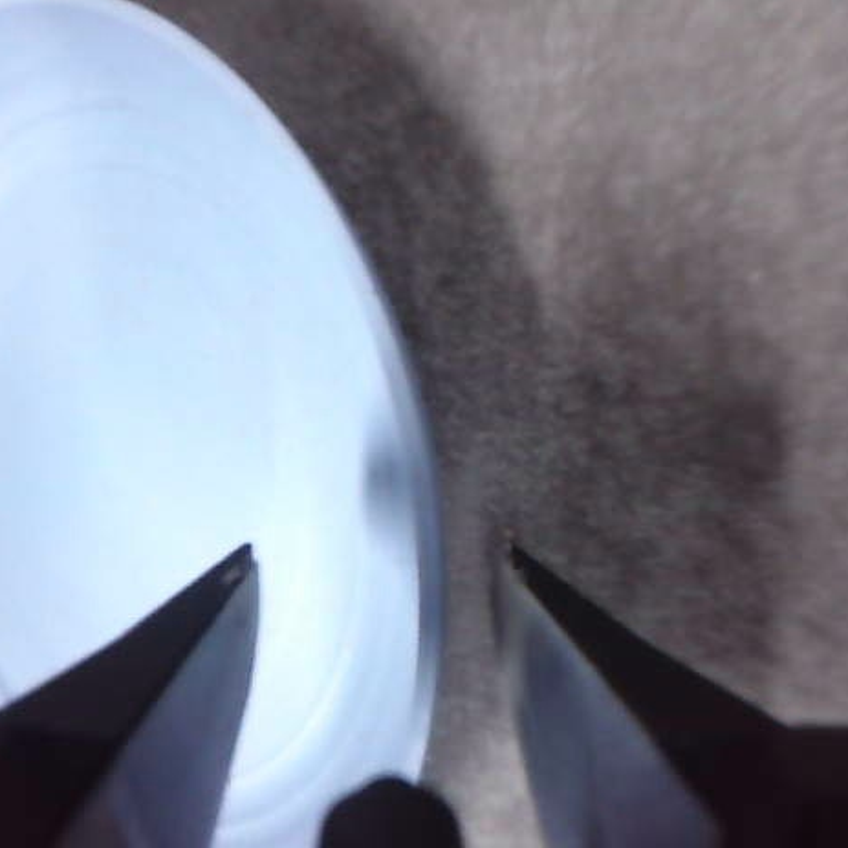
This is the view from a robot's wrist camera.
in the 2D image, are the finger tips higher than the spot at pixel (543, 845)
yes
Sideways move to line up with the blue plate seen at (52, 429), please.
left: 0.079 meters
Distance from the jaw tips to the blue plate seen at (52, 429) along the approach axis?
0.080 meters
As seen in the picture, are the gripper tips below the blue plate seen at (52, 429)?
yes
